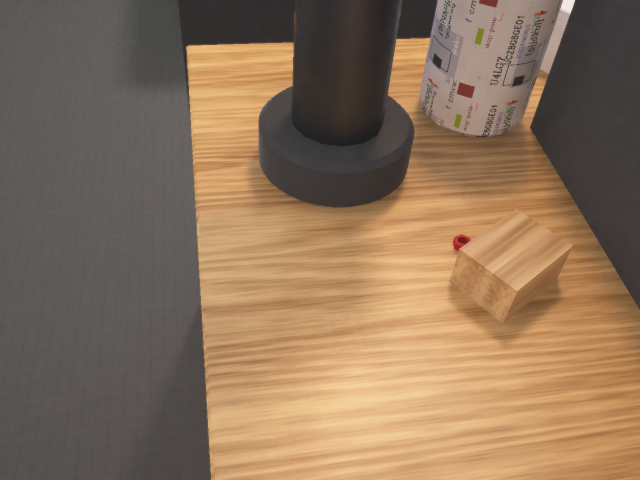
[request] What's the depth to the block located at (x=509, y=264)?
[reply] 338 millimetres
[request] Which is nearest the camera out of the spot at (x=538, y=80) and the spot at (x=475, y=423)?
[reply] the spot at (x=475, y=423)
[request] How far is the spot at (x=511, y=114) to the block located at (x=509, y=264)?
[reply] 154 millimetres
[request] Please tell me the depth of the spot at (x=521, y=13) as seen from the camera.
[reply] 391 millimetres
[request] distance the spot at (x=363, y=162) and the spot at (x=475, y=423)
[reply] 161 millimetres
[request] What's the camera depth reading for the spot at (x=502, y=120)?
[reply] 449 millimetres
